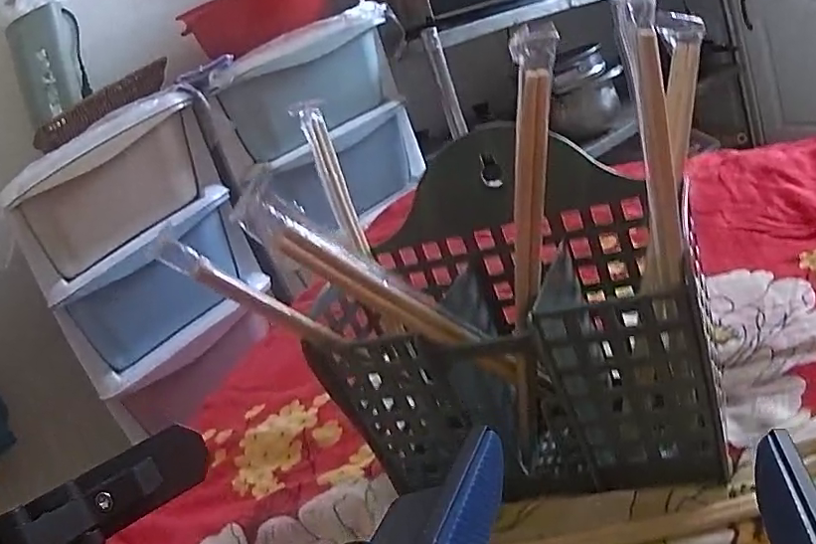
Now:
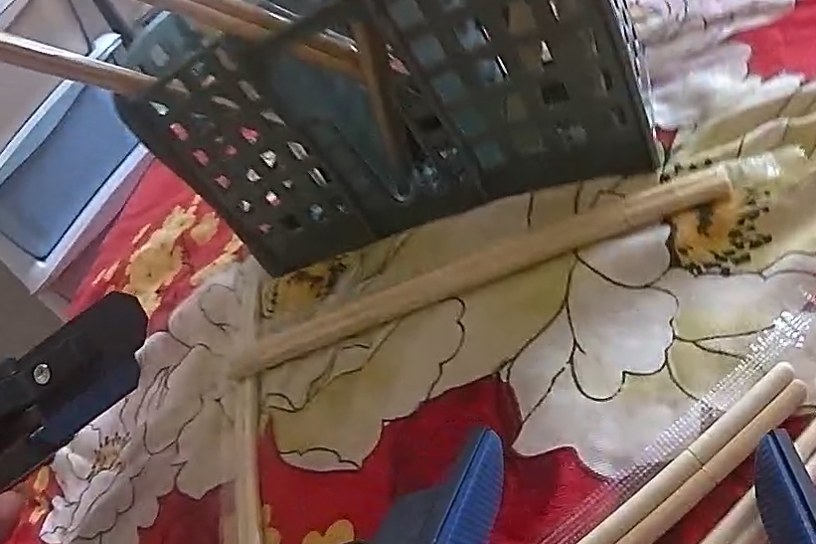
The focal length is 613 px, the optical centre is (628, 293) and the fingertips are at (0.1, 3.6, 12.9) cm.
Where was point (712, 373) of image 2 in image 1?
out of view
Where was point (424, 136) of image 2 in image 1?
[551, 420]
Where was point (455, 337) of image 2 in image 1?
out of view
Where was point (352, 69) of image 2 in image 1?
[508, 373]
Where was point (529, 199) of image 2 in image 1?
[632, 496]
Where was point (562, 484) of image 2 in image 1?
out of view
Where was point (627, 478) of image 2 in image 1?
out of view
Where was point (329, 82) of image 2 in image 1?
[489, 380]
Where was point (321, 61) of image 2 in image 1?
[486, 365]
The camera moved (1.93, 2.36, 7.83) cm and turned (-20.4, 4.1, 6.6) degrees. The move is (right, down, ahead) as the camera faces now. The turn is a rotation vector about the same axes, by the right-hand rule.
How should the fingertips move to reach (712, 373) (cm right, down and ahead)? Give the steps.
Match in image 1: out of view, so can't triangulate
Depth ≈ 14.8 cm
Right of the camera = (x - centre x) × depth / focal length = (712 - 628) × 14.8 / 613 = 2.0 cm
Down from the camera = (y - centre y) × depth / focal length = (373 - 293) × 14.8 / 613 = 1.9 cm
Offset = (right, down, depth) - fingertips = (2.0, 1.9, 14.8) - (0.1, 3.6, 12.9) = (1.9, -1.7, 1.9) cm
Between the fingers? no
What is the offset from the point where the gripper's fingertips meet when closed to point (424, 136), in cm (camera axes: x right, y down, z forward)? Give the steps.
Match in image 1: (551, 420)
Lens distortion: too large to triangulate
Depth ≈ 18.5 cm
Right of the camera ≈ -6.6 cm
Down from the camera ≈ -5.1 cm
Offset = (right, down, depth) - fingertips = (-6.6, -5.1, 18.5) - (0.1, 3.6, 12.9) = (-6.7, -8.7, 5.6) cm
Between the fingers? no
